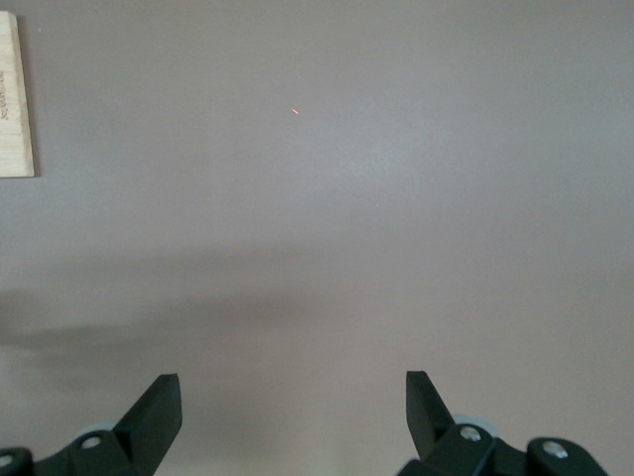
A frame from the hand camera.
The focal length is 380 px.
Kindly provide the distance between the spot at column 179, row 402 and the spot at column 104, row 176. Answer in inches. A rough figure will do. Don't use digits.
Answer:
twenty-two inches
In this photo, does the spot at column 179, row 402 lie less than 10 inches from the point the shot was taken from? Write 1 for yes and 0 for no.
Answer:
1
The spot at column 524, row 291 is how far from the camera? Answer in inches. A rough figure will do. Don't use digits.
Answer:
twenty-five inches
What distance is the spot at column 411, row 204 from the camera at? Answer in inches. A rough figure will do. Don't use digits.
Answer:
twenty-four inches
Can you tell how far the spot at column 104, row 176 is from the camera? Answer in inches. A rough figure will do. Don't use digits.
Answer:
twenty-four inches
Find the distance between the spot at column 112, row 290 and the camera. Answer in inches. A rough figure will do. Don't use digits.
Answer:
twenty-five inches
